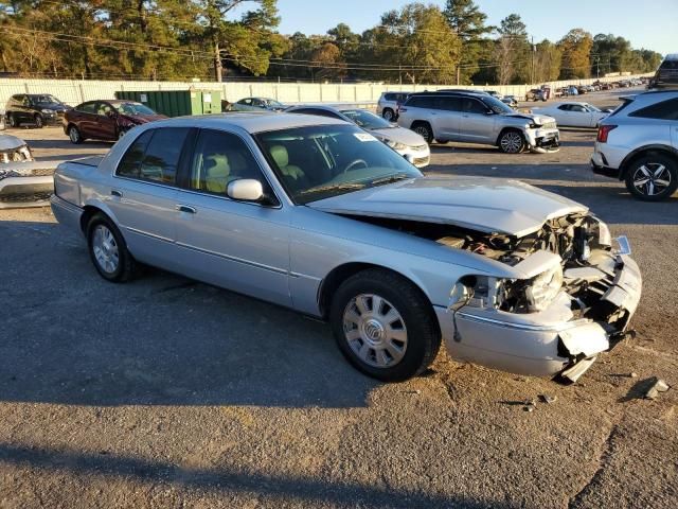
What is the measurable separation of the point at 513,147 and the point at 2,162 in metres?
13.2

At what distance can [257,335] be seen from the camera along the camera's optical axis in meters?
4.32

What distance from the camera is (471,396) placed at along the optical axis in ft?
11.4

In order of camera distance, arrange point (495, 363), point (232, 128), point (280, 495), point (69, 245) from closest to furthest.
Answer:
point (280, 495) < point (495, 363) < point (232, 128) < point (69, 245)

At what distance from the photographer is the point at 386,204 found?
3.65 m

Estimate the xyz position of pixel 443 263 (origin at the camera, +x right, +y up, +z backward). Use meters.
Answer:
(0.59, -0.05, -3.19)

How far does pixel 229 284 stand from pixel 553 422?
2.48 meters

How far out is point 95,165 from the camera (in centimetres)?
576

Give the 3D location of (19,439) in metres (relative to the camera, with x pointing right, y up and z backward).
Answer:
(-1.76, -1.02, -3.10)

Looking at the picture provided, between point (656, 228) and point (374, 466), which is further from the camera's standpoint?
point (656, 228)

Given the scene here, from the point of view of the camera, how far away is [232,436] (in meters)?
3.11

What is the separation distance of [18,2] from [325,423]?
5875 centimetres

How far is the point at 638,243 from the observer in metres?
6.79

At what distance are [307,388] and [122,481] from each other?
4.01 feet

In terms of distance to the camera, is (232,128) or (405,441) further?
(232,128)

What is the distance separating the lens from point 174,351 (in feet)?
13.5

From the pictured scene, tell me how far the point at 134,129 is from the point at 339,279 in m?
2.87

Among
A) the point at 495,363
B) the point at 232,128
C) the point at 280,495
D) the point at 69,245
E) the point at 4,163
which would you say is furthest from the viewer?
the point at 4,163

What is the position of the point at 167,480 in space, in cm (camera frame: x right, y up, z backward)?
(-84, -111, -276)

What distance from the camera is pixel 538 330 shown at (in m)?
2.98

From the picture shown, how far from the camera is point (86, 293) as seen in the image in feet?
17.3

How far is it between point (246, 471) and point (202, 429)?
0.47m

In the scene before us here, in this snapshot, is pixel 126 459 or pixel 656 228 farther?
pixel 656 228
